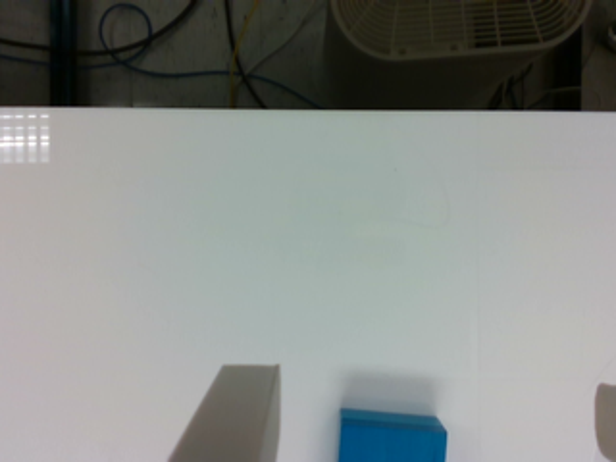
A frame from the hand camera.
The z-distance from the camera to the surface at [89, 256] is 40.4 cm.
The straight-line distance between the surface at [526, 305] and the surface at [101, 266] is 29.2 cm.
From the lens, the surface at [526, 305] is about 40.7 cm away.
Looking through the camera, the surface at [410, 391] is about 40.8 cm away.
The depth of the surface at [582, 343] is 40.8 cm.
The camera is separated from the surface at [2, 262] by 40.4 cm.
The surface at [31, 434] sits 40.8 cm from the camera.
